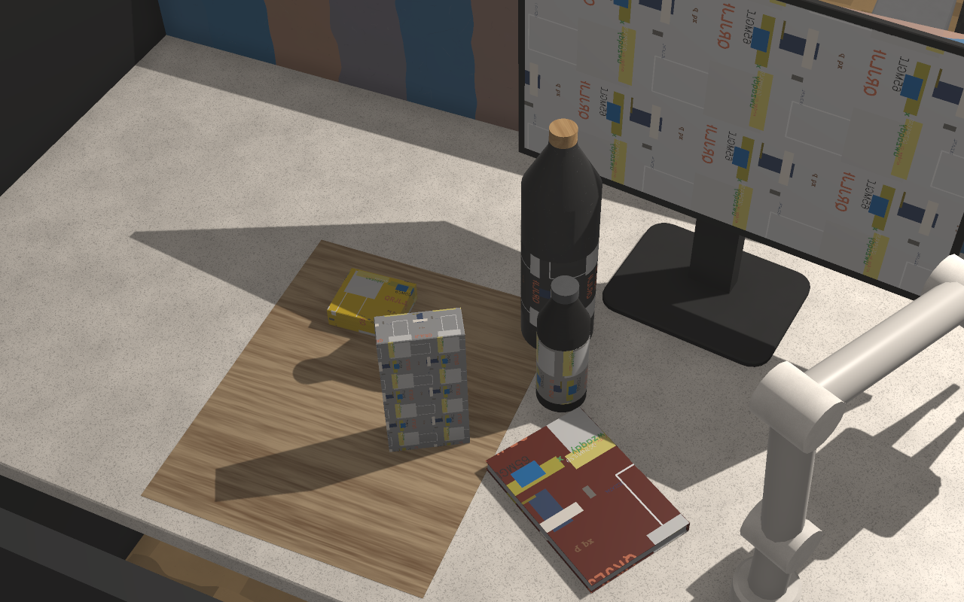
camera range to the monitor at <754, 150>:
141 cm
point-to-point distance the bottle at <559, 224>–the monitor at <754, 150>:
23 cm
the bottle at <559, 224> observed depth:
138 cm
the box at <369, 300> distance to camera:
157 cm
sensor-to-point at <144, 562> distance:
236 cm
